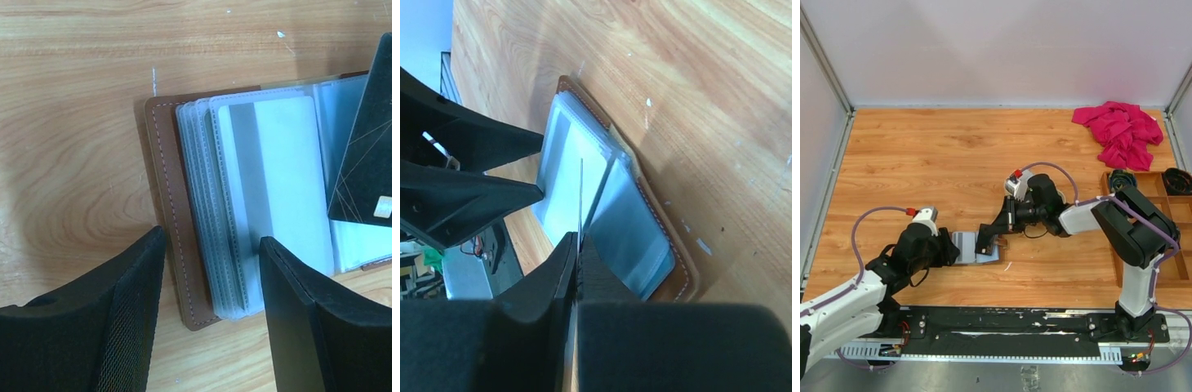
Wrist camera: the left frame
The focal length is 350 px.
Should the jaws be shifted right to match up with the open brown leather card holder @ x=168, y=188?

no

